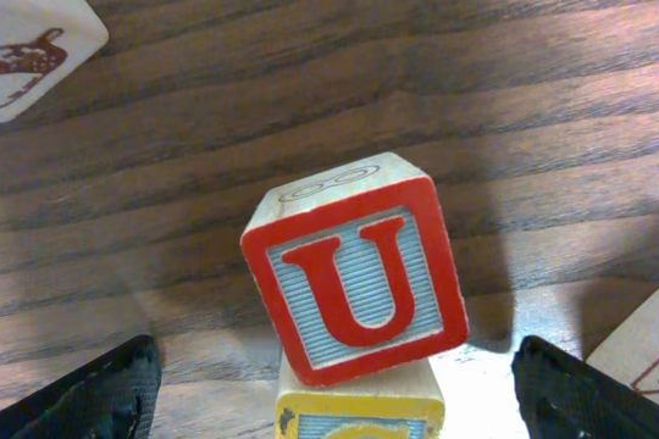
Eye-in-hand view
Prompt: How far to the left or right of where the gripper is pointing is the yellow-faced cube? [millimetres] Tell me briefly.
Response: Something like 6 mm to the right.

